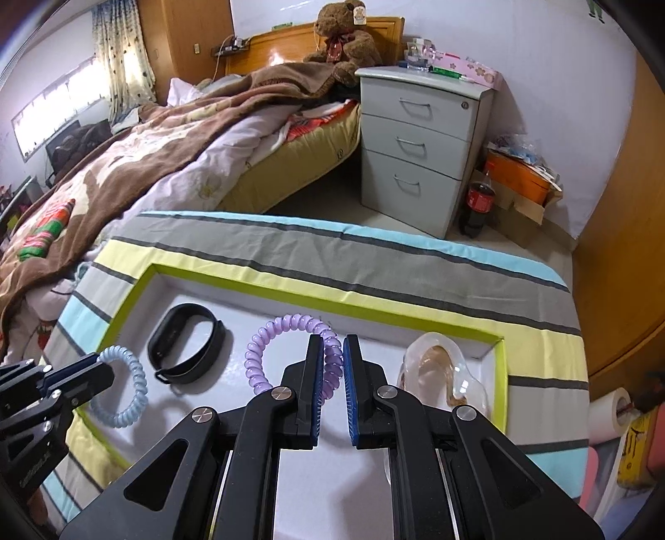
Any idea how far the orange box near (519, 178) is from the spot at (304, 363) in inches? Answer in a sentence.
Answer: The distance from the orange box near (519, 178) to the spot at (304, 363) is 40 in.
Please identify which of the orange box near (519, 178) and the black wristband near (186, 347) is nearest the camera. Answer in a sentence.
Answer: Comparing the orange box near (519, 178) with the black wristband near (186, 347), the nearer to the camera is the black wristband.
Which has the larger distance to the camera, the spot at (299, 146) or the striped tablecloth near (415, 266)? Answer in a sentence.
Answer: Checking the spot at (299, 146) against the striped tablecloth near (415, 266), the farther from the camera turns out to be the spot at (299, 146).
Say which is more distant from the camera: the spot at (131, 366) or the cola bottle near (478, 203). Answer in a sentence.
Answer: Comparing the cola bottle near (478, 203) and the spot at (131, 366), the more distant object is the cola bottle near (478, 203).
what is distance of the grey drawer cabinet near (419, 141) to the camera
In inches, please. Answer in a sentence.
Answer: The grey drawer cabinet near (419, 141) lies at roughly 27 in from the camera.
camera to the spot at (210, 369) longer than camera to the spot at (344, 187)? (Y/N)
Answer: N
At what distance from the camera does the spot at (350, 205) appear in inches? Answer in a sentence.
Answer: Along the camera's viewing axis, the spot at (350, 205) is 41 in out.
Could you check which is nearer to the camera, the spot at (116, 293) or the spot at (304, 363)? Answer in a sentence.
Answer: Of the spot at (116, 293) and the spot at (304, 363), the shallower in depth is the spot at (304, 363).
